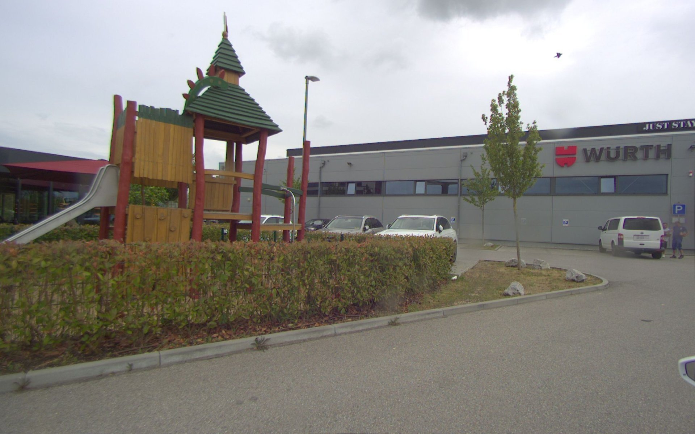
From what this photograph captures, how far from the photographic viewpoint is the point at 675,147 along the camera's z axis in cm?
2092

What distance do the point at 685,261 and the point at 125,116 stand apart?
19729 millimetres

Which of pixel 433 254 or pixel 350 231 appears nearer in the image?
pixel 433 254

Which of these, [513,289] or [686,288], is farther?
[686,288]

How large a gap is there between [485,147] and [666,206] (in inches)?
650

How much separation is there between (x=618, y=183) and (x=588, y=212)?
2.30 meters

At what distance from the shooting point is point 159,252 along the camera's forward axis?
3.77 m

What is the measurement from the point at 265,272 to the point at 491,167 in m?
9.08

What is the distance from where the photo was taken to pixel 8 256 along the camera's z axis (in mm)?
3232

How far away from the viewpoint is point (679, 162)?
20813 millimetres

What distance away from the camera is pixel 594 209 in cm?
2263

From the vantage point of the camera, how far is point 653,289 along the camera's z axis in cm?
823

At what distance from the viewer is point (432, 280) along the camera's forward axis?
8413mm

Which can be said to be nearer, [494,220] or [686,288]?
[686,288]

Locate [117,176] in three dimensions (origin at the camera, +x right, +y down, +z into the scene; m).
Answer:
(-3.91, -0.70, 5.99)

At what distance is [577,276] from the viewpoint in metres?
9.08

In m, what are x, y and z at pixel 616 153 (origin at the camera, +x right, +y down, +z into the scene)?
(16.56, -3.97, 22.17)

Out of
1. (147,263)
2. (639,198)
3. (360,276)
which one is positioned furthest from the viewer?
(639,198)

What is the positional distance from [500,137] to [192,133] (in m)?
8.99

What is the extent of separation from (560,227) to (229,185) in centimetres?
2243

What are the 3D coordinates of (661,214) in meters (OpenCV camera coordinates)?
(18.52, -0.30, 21.17)

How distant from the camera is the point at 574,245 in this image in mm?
22611

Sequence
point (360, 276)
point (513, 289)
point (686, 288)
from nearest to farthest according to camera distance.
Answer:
point (360, 276) < point (513, 289) < point (686, 288)
